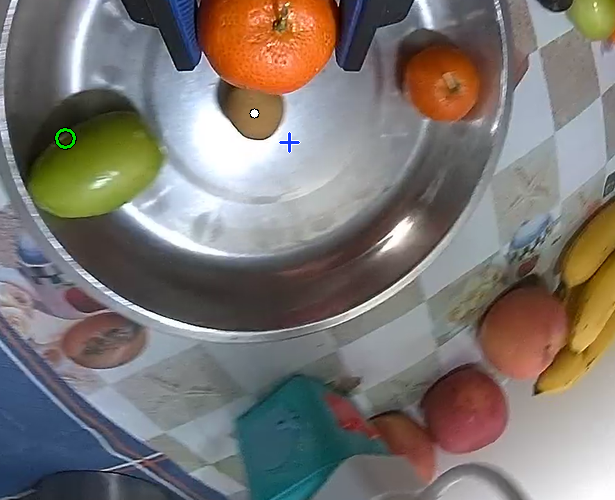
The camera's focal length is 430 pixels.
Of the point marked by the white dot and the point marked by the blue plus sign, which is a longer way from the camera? the point marked by the blue plus sign
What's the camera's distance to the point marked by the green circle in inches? 5.2 in
